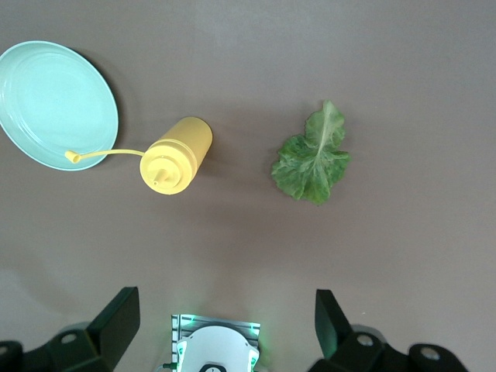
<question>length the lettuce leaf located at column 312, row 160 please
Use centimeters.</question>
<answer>My estimate is 15.4 centimeters.</answer>
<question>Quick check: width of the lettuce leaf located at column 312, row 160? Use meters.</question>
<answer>About 0.108 meters across.</answer>
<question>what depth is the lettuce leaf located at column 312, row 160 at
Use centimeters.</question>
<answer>The lettuce leaf located at column 312, row 160 sits about 48.4 centimeters away.</answer>
